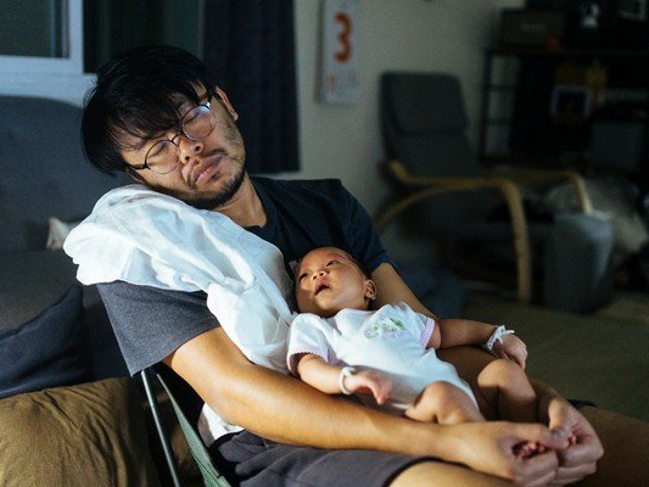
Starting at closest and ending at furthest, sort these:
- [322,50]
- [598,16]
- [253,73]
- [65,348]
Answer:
[65,348] → [253,73] → [322,50] → [598,16]

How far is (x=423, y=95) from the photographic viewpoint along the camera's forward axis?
412cm

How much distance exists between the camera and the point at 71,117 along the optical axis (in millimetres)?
2308

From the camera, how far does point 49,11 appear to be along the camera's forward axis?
2.49 m

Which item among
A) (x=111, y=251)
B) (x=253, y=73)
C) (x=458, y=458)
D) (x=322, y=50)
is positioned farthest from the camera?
(x=322, y=50)

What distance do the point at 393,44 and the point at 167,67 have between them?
2841 mm

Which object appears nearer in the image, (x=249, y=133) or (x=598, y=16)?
(x=249, y=133)

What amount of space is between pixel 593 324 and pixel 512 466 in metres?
2.02

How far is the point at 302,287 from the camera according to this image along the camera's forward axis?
51.7 inches

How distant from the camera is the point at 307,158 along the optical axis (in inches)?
143

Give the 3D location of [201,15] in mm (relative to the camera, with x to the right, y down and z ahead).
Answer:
(-413, -766, 2862)

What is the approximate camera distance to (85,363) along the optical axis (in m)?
1.58

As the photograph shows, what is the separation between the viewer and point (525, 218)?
3859 mm

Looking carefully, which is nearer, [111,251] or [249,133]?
[111,251]

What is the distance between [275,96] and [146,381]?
1.94 m

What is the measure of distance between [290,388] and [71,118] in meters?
1.42

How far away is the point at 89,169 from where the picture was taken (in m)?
2.23

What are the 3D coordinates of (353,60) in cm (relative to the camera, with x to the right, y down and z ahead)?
(13, -80, 374)

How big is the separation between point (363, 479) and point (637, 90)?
4.40m

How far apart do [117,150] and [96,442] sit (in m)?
0.48

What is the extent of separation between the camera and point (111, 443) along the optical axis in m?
1.43

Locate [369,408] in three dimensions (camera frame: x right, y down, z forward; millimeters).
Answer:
(59, 217, 1124)

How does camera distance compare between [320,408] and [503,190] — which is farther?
[503,190]
